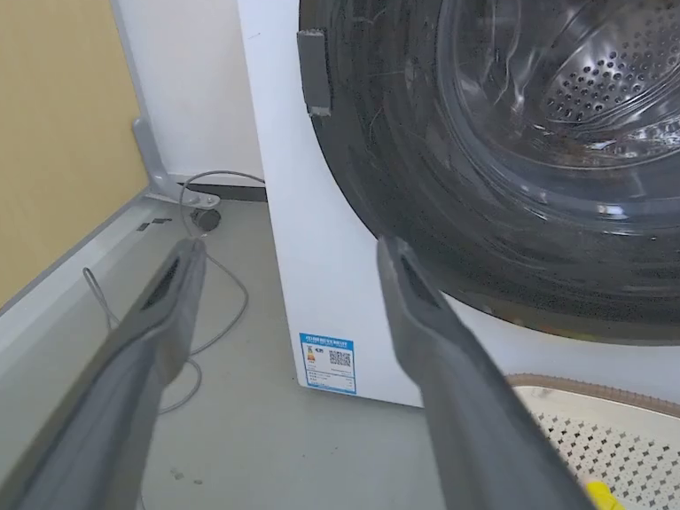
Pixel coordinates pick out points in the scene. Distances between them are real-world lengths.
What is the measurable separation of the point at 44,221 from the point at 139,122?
0.331m

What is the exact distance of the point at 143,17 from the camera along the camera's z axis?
0.875 m

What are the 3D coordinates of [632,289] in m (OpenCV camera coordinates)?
(0.240, 0.028, 0.378)

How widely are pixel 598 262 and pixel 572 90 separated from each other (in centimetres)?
14.3

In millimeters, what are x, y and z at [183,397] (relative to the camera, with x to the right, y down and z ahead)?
(-241, 220, 665)

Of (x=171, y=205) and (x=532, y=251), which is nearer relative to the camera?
(x=532, y=251)

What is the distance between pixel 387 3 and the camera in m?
0.293

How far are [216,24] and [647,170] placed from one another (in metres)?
0.826

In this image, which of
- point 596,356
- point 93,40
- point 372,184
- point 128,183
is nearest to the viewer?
point 372,184

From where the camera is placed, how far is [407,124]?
0.349m

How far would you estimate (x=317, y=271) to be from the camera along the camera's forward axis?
18.86 inches

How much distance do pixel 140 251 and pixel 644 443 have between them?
95.2 cm

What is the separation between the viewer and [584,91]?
0.360 meters

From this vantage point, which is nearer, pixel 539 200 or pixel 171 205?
pixel 539 200

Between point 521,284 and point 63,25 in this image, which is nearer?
point 521,284

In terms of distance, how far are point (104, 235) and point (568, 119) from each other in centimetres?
93.6

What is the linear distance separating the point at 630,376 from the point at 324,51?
443mm

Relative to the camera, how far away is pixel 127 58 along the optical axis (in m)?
0.916

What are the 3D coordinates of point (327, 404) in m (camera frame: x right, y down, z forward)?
(-0.020, 0.215, 0.643)

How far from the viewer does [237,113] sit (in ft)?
3.227

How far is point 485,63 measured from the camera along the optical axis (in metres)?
0.352

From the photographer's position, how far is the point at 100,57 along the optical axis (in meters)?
0.845

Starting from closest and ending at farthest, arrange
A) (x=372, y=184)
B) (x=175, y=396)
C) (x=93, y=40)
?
(x=372, y=184)
(x=175, y=396)
(x=93, y=40)
